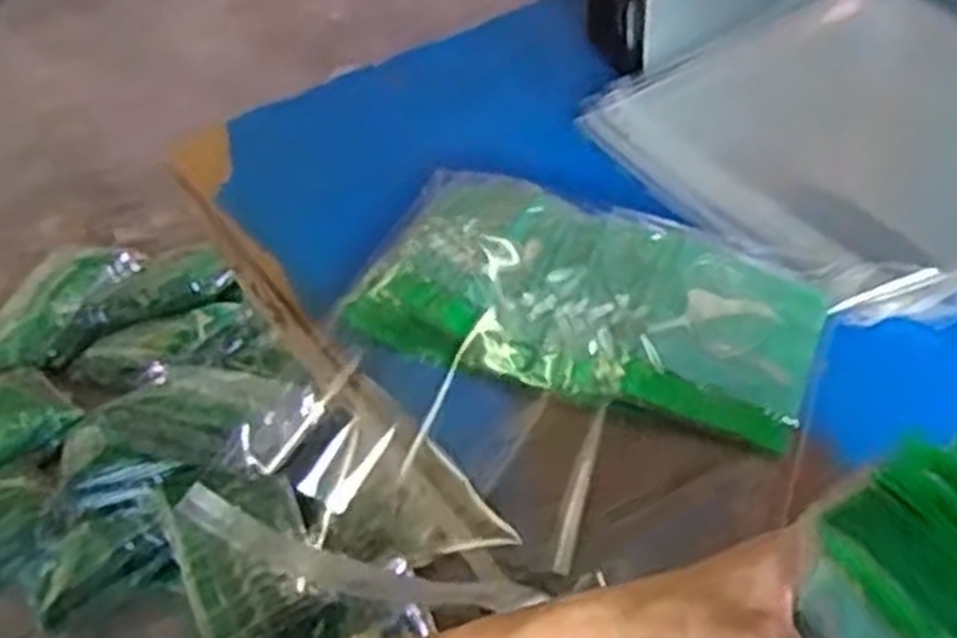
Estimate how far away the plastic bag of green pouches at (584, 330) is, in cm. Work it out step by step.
Endpoints: (388, 245), (814, 367)
Actual span ≈ 28.3 cm
Apparent span = √((814 − 388)² + (367 − 245)²) = 443 px
Focal length ≈ 1000 px
Depth = focal length × actual span / apparent span = 1000 × 28.3 / 443 = 63.9 cm
